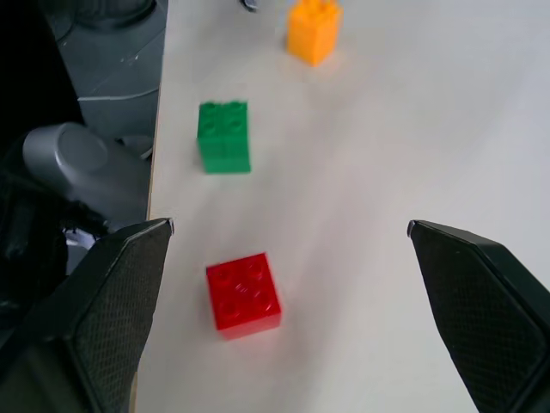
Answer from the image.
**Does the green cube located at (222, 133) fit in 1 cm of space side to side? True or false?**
False.

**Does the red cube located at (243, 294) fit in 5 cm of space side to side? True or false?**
True.

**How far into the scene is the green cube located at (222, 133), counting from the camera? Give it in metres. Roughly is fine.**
0.20 m.

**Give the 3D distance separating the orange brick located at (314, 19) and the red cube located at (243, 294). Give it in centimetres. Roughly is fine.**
21 cm.

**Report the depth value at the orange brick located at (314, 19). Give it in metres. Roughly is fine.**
0.26 m.

